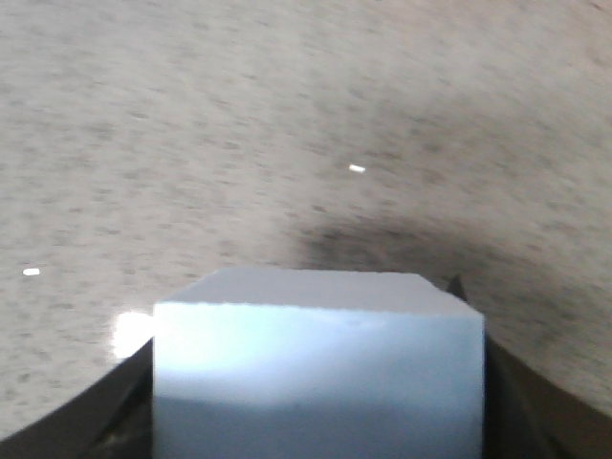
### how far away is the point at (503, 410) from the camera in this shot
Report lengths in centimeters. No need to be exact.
8 cm from the camera.

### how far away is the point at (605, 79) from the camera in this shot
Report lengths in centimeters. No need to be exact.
19 cm from the camera.

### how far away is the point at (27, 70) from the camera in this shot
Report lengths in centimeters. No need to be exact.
21 cm from the camera.

